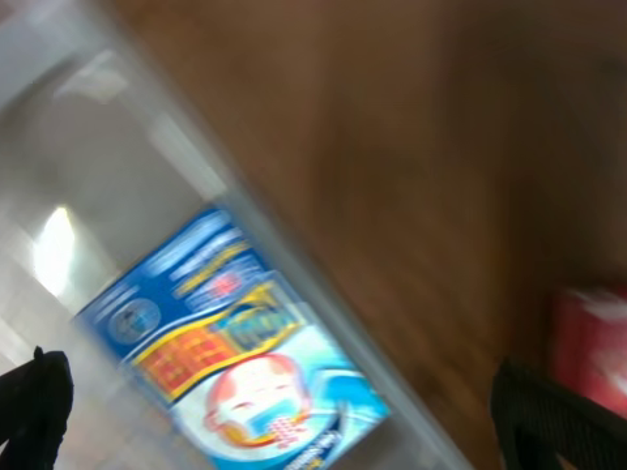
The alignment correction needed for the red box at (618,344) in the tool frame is 23cm right and 12cm down.
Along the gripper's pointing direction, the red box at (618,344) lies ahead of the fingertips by 16cm.
